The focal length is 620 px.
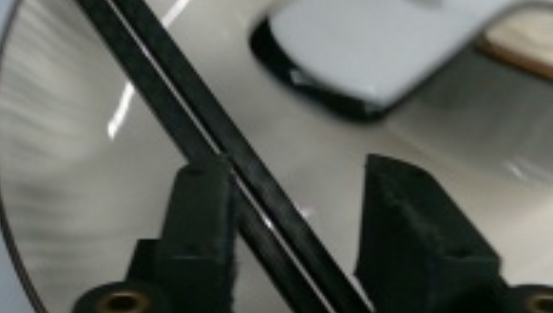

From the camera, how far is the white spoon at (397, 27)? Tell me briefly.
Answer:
Depth: 65 mm.
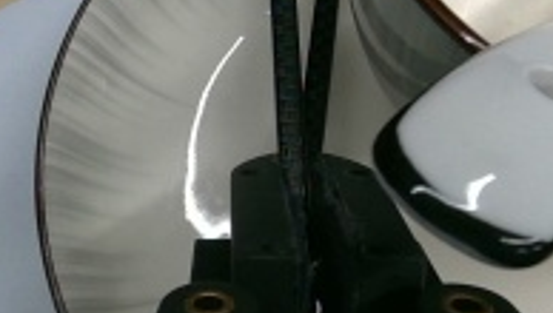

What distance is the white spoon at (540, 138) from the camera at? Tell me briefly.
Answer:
55 mm from the camera.
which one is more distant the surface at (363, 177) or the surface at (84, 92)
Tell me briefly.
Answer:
That's the surface at (84, 92).
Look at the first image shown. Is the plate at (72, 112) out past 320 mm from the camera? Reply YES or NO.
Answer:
NO
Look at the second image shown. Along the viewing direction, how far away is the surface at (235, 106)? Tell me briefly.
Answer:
151 mm from the camera.
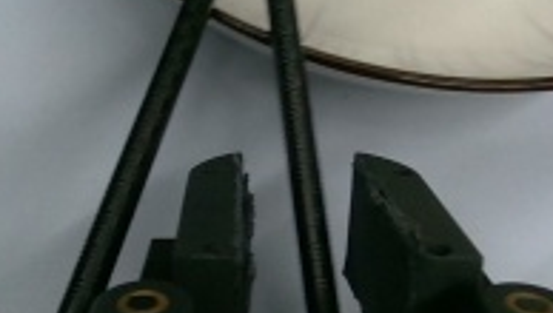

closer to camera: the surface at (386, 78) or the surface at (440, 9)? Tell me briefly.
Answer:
Should be the surface at (386, 78).
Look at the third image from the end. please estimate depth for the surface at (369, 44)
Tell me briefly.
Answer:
It's roughly 62 mm from the lens.
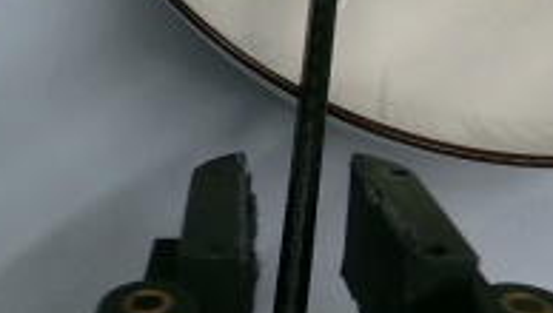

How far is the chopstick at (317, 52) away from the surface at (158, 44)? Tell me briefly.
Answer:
Estimated: 61 mm.
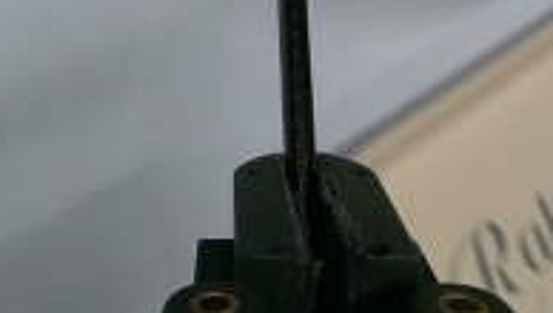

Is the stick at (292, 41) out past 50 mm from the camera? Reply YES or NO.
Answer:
YES
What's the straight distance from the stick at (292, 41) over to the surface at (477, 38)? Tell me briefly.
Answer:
Around 137 mm, point to point.
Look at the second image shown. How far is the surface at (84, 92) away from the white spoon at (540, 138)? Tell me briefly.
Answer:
It's about 99 mm.
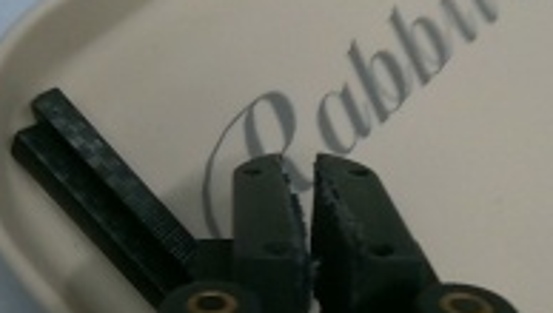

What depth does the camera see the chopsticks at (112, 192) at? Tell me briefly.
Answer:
Its depth is about 114 mm.
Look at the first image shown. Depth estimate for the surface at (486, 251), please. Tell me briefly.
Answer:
Somewhere near 74 mm.
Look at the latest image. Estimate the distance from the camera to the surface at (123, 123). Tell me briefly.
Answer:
I'd say 123 mm.
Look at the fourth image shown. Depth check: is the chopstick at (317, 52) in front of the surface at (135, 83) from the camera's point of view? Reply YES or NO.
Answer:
YES
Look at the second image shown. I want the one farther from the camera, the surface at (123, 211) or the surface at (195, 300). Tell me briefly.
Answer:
The surface at (123, 211), it's more distant.
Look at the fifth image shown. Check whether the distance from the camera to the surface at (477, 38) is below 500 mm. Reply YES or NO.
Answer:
YES
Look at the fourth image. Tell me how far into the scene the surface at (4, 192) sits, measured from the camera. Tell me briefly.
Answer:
The depth is 135 mm.
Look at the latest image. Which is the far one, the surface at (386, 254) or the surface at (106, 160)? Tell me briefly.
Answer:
The surface at (106, 160) sits farther back.
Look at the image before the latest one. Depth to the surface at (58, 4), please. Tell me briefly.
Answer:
Roughly 190 mm.
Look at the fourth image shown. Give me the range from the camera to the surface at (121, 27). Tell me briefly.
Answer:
About 152 mm.
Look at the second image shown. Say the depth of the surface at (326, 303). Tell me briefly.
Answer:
85 mm from the camera.
